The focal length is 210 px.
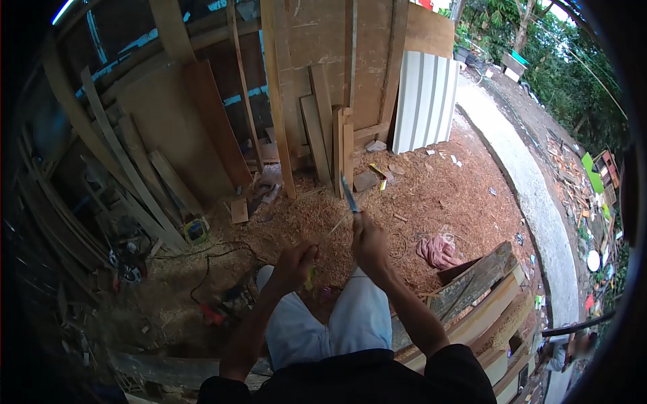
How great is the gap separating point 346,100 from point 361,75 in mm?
189

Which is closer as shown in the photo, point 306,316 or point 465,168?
point 306,316

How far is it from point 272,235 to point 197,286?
1.841 ft

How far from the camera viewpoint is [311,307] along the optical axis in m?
1.06

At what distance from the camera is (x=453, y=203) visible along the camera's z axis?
1.35 m

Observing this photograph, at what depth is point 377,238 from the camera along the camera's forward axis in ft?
1.13

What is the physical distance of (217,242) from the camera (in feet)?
3.56

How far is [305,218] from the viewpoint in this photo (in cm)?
123.3

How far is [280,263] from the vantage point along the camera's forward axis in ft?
1.12

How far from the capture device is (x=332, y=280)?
110.2 cm

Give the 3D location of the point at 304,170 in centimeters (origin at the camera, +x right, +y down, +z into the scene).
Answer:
(-11.4, -16.3, 140.0)

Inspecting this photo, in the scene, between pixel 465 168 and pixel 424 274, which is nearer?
pixel 424 274

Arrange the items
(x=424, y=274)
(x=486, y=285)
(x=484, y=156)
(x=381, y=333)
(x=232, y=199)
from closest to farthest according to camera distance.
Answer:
(x=381, y=333), (x=486, y=285), (x=424, y=274), (x=232, y=199), (x=484, y=156)

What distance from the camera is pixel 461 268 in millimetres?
777

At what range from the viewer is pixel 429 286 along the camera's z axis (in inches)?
40.15

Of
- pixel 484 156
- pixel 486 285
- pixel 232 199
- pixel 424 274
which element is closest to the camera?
pixel 486 285

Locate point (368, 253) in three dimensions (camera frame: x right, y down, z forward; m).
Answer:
(0.082, 0.102, 0.343)

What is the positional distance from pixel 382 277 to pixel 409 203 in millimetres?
1113

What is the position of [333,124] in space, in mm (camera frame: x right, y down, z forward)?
(70, -391, 1105)

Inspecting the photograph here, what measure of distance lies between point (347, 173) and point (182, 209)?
1070 mm

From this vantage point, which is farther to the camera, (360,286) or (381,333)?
(360,286)

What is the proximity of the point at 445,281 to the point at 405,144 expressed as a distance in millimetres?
1079

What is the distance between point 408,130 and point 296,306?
1.45 m
